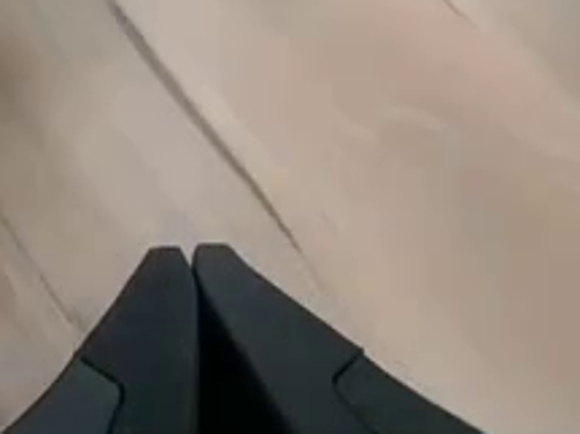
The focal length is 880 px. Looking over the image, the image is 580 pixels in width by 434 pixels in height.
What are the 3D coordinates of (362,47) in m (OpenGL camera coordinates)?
(0.012, 0.030, -0.158)

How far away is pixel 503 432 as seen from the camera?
145 millimetres

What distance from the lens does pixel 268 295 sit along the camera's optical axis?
91 millimetres

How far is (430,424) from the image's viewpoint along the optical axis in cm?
6.8

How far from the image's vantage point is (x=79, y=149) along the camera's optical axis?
5.66 inches

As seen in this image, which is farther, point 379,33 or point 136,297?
point 379,33

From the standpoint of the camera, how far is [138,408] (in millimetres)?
66

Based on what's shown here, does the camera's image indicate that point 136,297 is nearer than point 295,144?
Yes

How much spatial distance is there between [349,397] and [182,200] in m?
0.08

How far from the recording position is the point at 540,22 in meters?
0.17

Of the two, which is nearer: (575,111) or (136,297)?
(136,297)

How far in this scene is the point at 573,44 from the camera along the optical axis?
165mm

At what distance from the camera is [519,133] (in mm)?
159

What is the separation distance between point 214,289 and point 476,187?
0.246ft

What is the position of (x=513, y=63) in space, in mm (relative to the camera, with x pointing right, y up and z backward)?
(38, 27, -162)

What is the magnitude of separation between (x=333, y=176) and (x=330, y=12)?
0.03 meters

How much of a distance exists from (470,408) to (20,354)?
6.9cm

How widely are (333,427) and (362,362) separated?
1.2 centimetres

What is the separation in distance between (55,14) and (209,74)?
0.097ft

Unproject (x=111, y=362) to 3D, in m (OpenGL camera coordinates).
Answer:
(-0.015, -0.012, -0.073)

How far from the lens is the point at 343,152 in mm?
152
